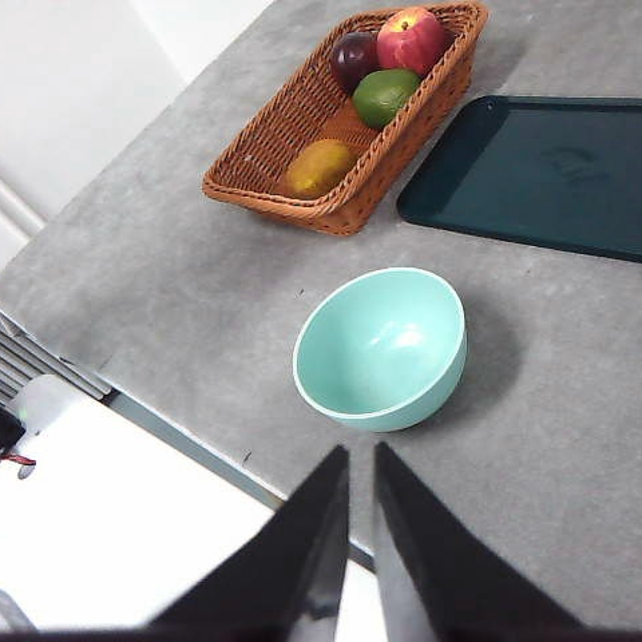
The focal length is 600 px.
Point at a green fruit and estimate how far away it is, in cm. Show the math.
Location: (387, 98)
Edges: (360, 120), (403, 69)
Size in the image = sqrt((403 - 360)^2 + (120 - 69)^2) = 67 px
Real size: about 6.2 cm
Depth = focal length * real size / size in the image = 600 * 6.2 / 67 = 55.5 cm
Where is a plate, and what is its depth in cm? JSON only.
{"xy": [589, 175], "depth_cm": 47.4}
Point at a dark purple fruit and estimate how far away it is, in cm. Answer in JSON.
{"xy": [355, 60], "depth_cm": 62.1}
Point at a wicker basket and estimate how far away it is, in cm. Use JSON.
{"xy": [297, 134], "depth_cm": 65.4}
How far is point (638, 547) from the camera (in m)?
0.31
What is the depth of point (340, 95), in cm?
67.8
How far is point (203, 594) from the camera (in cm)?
7.3
